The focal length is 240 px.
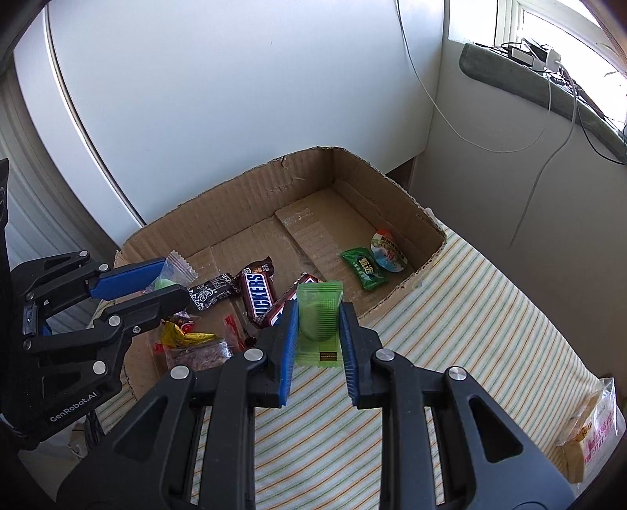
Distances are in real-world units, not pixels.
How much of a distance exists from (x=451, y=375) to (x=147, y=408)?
0.315 ft

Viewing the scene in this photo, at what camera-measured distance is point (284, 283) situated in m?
0.217

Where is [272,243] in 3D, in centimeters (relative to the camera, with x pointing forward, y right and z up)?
(24.5, -4.4, 0.5)

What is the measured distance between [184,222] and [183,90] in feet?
0.439

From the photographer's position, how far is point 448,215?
1.966 ft

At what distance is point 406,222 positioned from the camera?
0.665 feet

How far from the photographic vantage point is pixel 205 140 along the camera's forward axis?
0.224 meters

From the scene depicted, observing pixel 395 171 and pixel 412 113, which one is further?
pixel 395 171

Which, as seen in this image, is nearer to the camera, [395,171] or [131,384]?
[131,384]

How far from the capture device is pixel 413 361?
0.169 meters

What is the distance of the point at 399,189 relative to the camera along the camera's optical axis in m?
0.195

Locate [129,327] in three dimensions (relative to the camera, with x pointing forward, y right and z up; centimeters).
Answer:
(8.8, -9.1, -3.9)

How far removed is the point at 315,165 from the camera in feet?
0.848

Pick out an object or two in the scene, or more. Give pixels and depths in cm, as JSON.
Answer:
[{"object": "cardboard box", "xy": [235, 204], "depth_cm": 23.7}, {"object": "striped cloth", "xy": [470, 314], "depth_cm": 18.4}, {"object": "green packet", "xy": [318, 310], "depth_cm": 11.8}]

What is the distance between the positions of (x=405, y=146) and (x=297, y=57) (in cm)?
35.5

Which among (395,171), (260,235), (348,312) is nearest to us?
(348,312)

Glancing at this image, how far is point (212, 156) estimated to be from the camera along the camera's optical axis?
0.242 m

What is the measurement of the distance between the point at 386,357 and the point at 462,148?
56.5 cm
